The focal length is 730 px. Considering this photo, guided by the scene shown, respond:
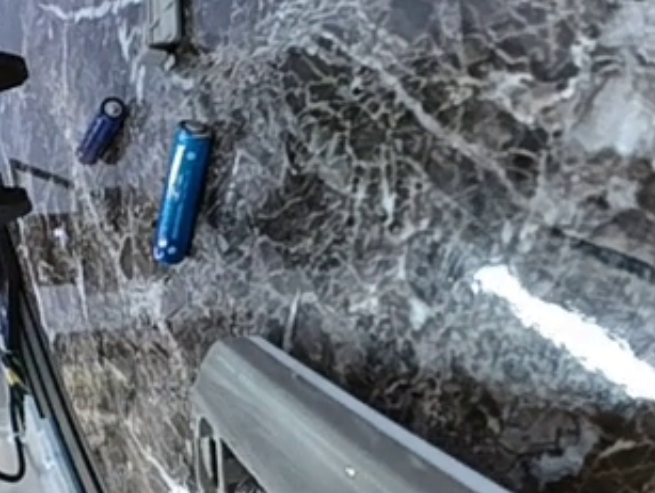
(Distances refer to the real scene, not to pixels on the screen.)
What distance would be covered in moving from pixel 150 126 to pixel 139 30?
39 mm

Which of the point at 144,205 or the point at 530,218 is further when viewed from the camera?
the point at 144,205

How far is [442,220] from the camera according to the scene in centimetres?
12.1

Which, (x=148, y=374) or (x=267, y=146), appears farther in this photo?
(x=148, y=374)

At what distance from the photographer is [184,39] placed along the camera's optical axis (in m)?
0.214

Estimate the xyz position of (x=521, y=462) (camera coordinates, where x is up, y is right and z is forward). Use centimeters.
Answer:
(-3.4, 3.0, 10.8)

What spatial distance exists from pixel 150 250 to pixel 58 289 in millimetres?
161

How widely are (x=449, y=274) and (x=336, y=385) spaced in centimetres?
4.4

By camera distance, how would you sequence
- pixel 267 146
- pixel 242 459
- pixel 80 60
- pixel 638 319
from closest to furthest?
pixel 638 319 < pixel 242 459 < pixel 267 146 < pixel 80 60

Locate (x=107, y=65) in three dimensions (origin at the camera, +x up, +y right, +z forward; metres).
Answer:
(0.073, -0.091, 0.286)

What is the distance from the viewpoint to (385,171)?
13.3 centimetres

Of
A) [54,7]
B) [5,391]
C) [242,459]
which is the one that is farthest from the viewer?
[5,391]

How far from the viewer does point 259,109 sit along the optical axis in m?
0.173

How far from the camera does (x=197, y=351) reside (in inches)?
8.49

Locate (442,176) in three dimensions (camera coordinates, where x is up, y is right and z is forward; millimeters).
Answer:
(12, 19, 120)

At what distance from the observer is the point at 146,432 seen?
0.873ft

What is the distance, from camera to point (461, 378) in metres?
0.119

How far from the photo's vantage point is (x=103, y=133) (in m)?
0.268

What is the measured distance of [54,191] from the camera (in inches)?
14.89

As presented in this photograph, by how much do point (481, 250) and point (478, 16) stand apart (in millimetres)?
38

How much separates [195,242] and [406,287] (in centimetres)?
9.7

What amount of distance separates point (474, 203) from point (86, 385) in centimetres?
28.2
